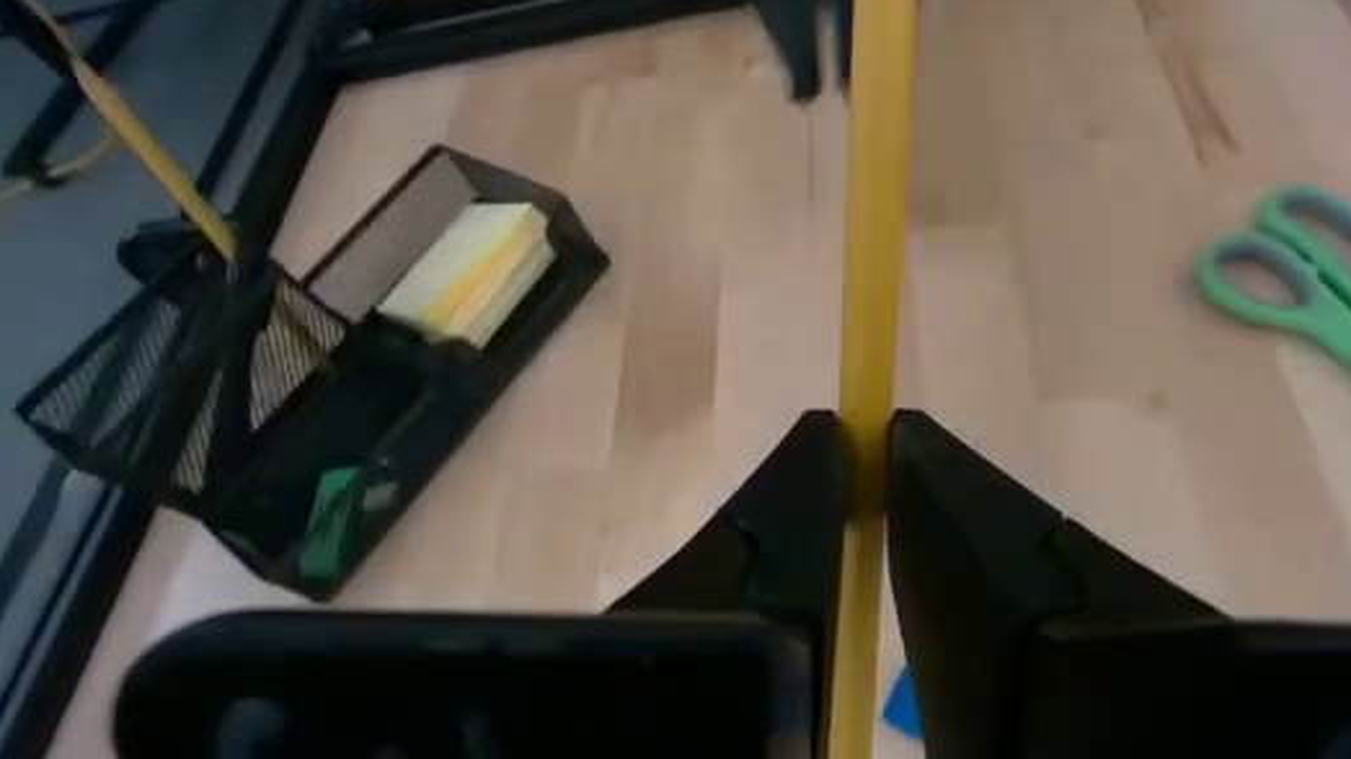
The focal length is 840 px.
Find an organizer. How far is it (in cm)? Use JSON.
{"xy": [254, 401], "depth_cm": 36.8}
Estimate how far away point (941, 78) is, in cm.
46.0
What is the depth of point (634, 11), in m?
0.544
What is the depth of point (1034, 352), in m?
0.357
